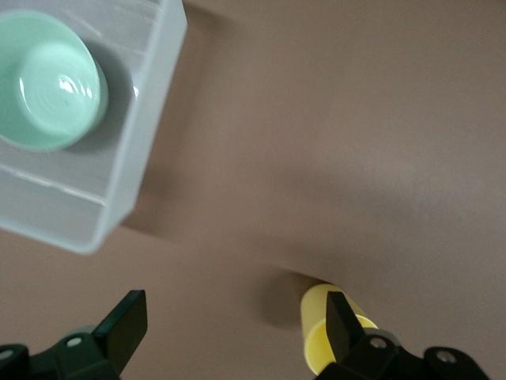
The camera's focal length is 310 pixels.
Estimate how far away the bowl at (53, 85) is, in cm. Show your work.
Actual span ≈ 12.4 cm
Opposite edges: (54, 18), (54, 150)
Apparent span = 150 - 18 = 132 px
Depth = focal length * actual span / apparent span = 310 * 12.4 / 132 = 29.1 cm
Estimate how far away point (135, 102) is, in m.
0.238
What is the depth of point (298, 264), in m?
0.363
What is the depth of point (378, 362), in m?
0.094
